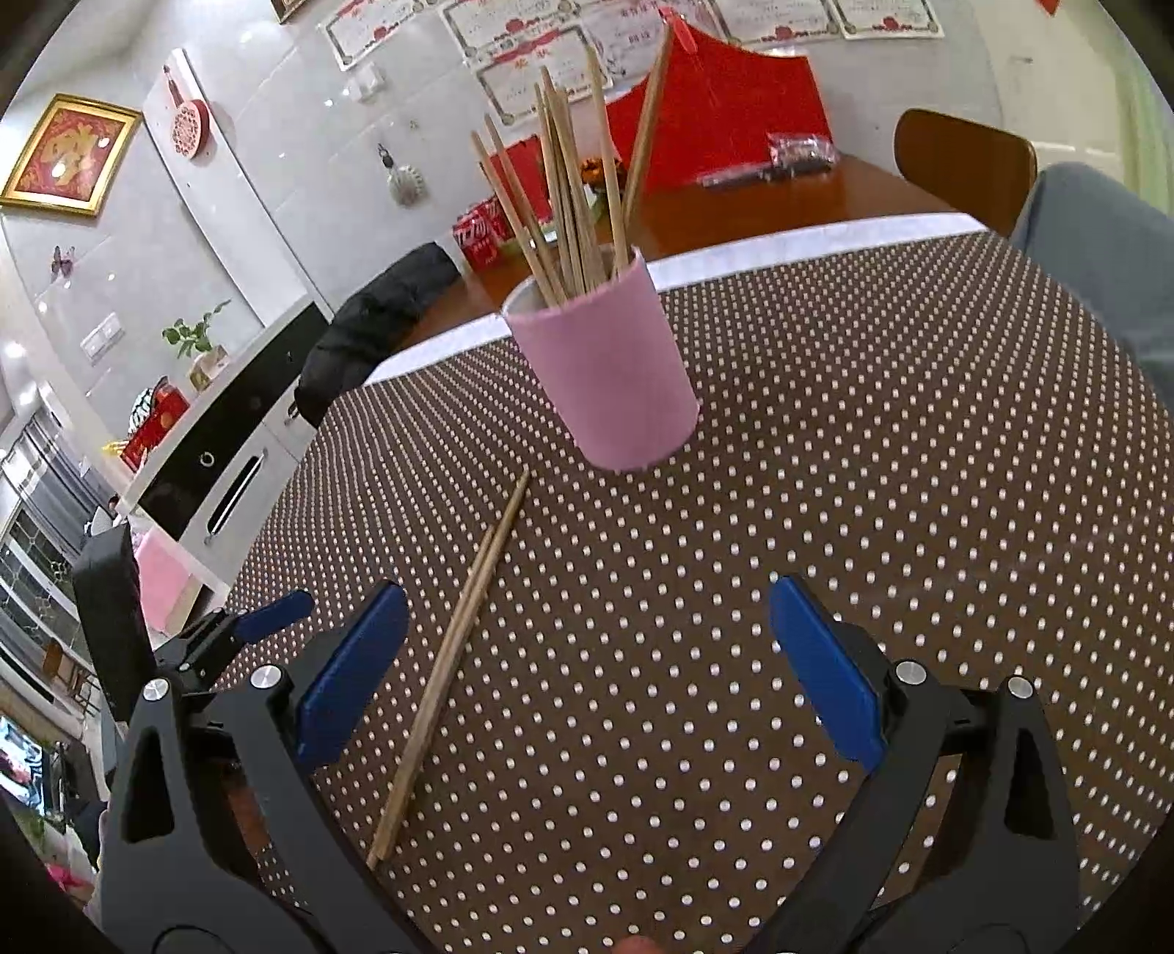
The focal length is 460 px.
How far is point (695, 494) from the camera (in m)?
0.23
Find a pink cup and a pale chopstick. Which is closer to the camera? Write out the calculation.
Pink cup: at (605, 359), depth ~ 21.8 cm
Pale chopstick: at (491, 548), depth ~ 25.8 cm
Depths: 21.8 < 25.8
Answer: pink cup
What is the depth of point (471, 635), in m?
0.23
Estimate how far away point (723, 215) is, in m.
0.53
